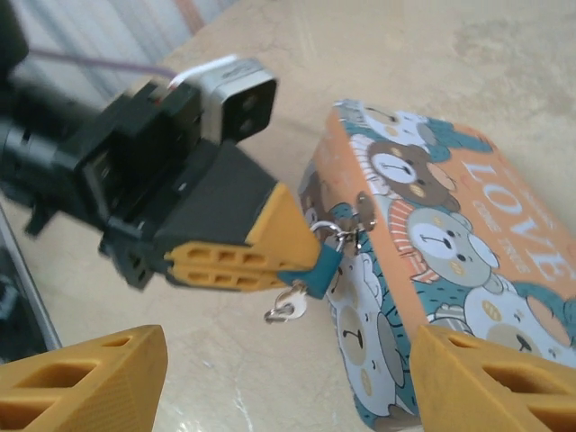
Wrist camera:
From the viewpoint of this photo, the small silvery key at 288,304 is 6 inches away.
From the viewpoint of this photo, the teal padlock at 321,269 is 7 inches away.
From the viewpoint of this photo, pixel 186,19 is 28 inches away.
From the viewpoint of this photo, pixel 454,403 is 3 inches away.
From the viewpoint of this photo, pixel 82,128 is 5 inches away.
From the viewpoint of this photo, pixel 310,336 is 11 inches away.
